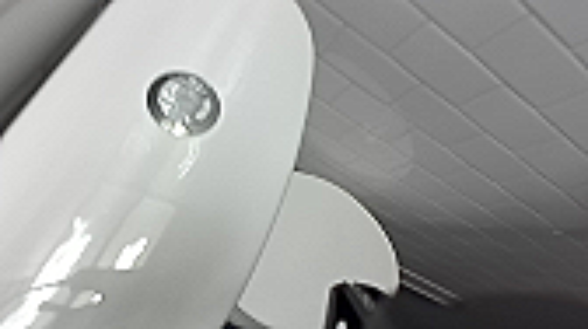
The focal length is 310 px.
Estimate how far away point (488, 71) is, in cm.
43.8
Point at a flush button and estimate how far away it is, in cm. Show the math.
Position in the image: (183, 99)
Edge pixels: (148, 105), (218, 105)
Size in the image = 218 − 148 = 70 px
Real size ≈ 5.8 cm
Distance from the camera = focal length × real size ÷ size in the image = 310 × 5.8 ÷ 70 = 25.7 cm
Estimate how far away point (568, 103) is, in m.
0.433
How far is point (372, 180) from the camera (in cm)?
75.0
